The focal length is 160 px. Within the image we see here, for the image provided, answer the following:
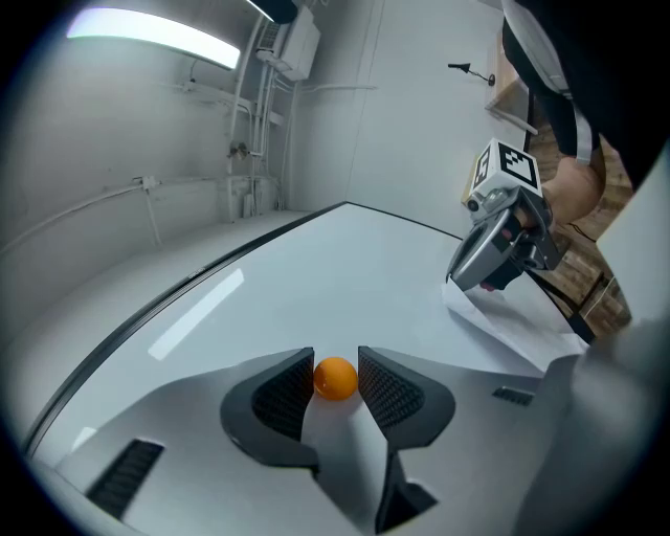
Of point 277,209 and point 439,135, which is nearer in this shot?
point 439,135

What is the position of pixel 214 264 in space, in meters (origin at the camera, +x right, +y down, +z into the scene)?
(-0.152, -0.004, 0.170)

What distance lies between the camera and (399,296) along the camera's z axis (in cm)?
17.6

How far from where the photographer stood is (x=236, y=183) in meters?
1.40

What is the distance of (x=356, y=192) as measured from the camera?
1.91 metres

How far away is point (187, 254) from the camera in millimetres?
856

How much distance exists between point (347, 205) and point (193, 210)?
145.5 centimetres

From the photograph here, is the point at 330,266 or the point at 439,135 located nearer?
the point at 330,266

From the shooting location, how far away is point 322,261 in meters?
0.22

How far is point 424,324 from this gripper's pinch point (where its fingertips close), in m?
0.09

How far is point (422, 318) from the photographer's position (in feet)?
0.49

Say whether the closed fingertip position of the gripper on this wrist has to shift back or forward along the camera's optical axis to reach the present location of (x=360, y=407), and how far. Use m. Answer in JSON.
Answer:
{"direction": "back", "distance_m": 0.029}

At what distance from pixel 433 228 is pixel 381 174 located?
1.55 metres

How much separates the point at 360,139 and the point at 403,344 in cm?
221.0

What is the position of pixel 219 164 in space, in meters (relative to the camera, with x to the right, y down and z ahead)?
(-1.140, -1.011, 1.182)

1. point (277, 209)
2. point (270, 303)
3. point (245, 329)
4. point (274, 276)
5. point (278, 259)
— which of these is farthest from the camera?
point (277, 209)

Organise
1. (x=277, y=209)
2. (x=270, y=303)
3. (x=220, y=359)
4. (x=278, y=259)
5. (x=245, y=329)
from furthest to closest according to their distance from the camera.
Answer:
(x=277, y=209)
(x=278, y=259)
(x=270, y=303)
(x=245, y=329)
(x=220, y=359)

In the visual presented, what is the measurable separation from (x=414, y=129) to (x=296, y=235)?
6.920 ft

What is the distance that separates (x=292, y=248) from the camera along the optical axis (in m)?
0.23

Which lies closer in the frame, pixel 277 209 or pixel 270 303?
pixel 270 303

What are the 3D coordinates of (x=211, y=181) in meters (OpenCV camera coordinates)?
(-1.182, -0.826, 1.176)

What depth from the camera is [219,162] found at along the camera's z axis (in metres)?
1.17

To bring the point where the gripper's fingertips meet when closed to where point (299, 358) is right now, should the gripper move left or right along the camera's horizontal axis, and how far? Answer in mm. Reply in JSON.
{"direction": "left", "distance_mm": 28}

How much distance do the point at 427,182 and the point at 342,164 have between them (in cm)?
106.3

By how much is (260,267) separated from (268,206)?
7.142ft

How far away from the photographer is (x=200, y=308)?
0.384 ft

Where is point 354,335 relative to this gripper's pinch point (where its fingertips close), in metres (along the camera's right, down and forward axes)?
(0.008, 0.004, 0.016)
